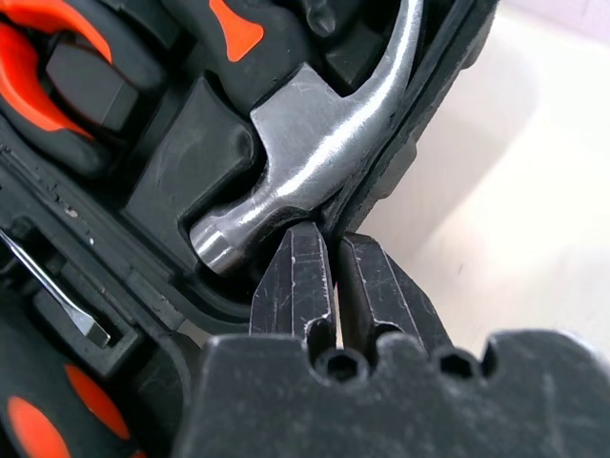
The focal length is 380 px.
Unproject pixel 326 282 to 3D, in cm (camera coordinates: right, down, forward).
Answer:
(0.5, 1.1, 7.2)

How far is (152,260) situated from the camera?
0.124m

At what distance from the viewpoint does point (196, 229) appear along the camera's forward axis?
120mm

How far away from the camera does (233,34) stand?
0.371 feet

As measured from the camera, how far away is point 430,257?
0.447 feet

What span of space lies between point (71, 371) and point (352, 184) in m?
0.110

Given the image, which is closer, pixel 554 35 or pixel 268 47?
pixel 268 47

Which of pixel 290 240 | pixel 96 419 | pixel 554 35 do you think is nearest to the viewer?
pixel 290 240

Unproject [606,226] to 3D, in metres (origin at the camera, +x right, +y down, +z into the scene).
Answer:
(0.107, 0.000, 0.130)

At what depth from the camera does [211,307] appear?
120 millimetres

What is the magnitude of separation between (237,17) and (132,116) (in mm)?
52

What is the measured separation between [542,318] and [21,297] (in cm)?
18.4

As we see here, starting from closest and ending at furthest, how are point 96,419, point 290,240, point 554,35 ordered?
point 290,240 < point 96,419 < point 554,35

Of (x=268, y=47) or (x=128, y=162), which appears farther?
(x=128, y=162)

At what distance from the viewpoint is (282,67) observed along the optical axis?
0.111 m

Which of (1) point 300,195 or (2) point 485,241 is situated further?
(2) point 485,241

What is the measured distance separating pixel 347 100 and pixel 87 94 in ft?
0.317

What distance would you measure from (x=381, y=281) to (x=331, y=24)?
3.08 inches

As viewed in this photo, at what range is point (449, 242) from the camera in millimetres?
137

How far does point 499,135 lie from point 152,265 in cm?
13.8

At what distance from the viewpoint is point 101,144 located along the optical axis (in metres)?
0.135

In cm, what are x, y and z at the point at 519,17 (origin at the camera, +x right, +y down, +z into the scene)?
(9.5, -9.1, 16.1)

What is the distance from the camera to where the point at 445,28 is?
0.291 feet
